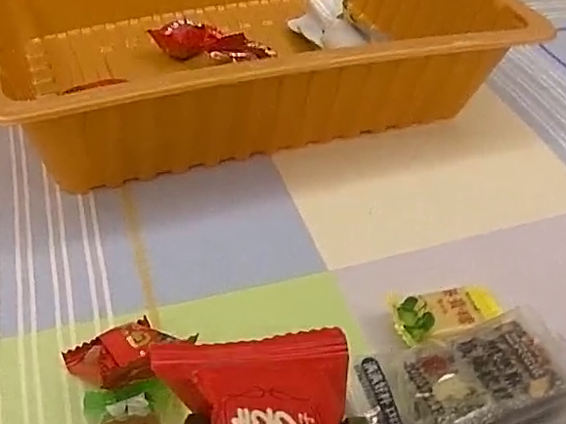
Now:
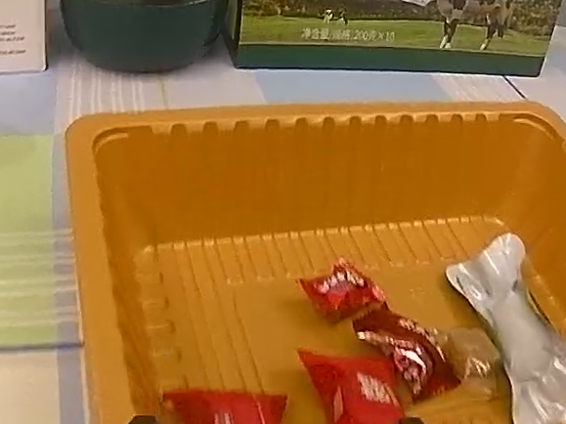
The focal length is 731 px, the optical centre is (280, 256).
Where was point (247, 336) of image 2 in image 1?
[115, 77]
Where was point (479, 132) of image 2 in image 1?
out of view
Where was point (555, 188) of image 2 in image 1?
out of view
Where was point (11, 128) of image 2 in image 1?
out of view
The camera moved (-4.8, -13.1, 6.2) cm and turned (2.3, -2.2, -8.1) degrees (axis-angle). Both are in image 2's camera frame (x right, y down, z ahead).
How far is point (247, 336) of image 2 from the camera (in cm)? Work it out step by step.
Match in image 1: (115, 77)
Lens distortion: too large to triangulate
Depth ≈ 33.4 cm
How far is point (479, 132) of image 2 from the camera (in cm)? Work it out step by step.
Match in image 1: out of view, so can't triangulate
Depth ≈ 39.1 cm
